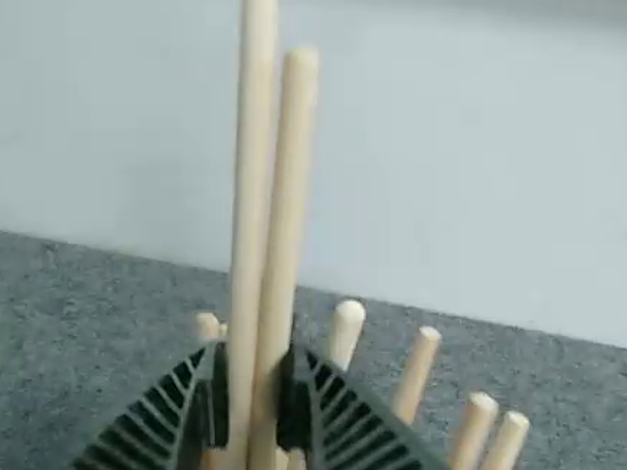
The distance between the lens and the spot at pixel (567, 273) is 0.428m.
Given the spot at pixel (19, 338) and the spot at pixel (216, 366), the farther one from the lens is the spot at pixel (19, 338).
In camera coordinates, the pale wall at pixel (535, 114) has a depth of 0.372m.
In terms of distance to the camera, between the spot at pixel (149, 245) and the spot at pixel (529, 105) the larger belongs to the spot at pixel (149, 245).
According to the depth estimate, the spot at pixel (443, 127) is 0.387m from the camera.
